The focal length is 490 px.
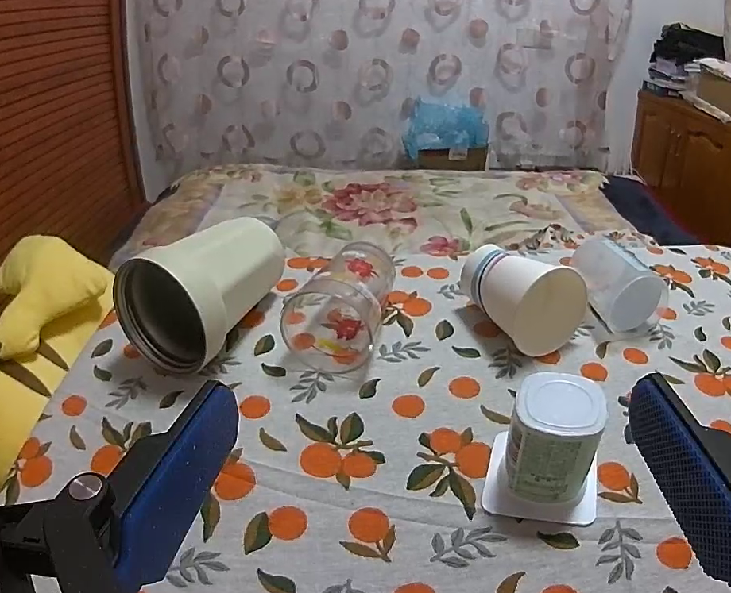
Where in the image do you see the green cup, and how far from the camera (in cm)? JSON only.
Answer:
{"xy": [555, 438], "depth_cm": 20.5}

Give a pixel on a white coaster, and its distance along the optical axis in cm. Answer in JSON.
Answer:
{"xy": [576, 510], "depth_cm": 22.9}

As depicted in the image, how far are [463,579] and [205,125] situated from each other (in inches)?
90.10

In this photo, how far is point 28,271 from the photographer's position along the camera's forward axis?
52.9 cm

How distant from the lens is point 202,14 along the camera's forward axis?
6.094ft

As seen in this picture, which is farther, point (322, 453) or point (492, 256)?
point (492, 256)

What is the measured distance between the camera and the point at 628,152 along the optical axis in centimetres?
214.9

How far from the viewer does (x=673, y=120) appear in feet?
5.743

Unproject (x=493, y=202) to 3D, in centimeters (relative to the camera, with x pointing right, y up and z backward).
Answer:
(35.8, 26.5, -132.7)

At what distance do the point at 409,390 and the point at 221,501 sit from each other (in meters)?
0.144

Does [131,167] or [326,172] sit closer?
[131,167]

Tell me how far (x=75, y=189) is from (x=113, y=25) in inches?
18.14

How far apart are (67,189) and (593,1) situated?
7.138 ft

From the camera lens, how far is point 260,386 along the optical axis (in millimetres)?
333

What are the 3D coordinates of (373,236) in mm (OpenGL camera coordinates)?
(19, 141, -1158)

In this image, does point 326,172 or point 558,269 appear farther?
point 326,172

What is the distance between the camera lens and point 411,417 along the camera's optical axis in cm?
30.4

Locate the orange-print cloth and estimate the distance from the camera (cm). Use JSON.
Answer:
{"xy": [396, 578], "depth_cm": 20.9}

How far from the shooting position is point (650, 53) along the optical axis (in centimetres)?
188.2

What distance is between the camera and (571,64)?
191.4cm
